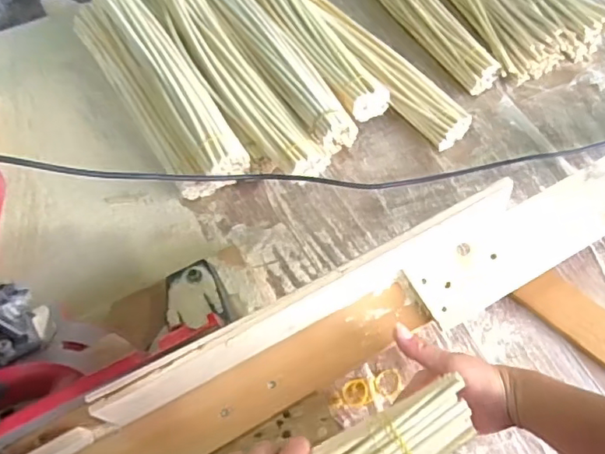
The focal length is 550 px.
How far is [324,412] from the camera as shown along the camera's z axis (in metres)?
0.517

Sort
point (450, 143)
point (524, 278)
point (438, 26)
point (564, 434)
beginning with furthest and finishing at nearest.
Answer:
point (438, 26)
point (450, 143)
point (524, 278)
point (564, 434)

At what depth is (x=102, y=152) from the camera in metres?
0.863

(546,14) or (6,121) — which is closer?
(546,14)

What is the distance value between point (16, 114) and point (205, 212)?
13.28 inches

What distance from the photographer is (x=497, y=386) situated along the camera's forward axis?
1.487 feet

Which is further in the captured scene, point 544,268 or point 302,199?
point 302,199

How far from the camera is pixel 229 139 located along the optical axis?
28.54 inches

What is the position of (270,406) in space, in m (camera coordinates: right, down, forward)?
(-0.025, 0.164, 0.516)

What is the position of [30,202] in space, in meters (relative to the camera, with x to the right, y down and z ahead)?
(-0.351, -0.033, 0.820)

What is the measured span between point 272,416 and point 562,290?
391 millimetres

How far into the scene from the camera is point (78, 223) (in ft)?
2.635

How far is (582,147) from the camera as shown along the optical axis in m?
0.731

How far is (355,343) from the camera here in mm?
529

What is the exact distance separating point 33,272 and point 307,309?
1.401 feet

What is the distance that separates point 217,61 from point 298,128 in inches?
6.31

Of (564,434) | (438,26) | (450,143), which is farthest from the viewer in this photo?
(438,26)

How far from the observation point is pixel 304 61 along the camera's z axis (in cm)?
76.4

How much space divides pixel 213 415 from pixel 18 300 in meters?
0.213

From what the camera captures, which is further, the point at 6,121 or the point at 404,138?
the point at 6,121

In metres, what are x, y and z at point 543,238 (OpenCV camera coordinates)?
(0.257, 0.013, 0.545)

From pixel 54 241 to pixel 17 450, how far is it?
0.336 meters

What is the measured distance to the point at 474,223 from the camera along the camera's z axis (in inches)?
21.83
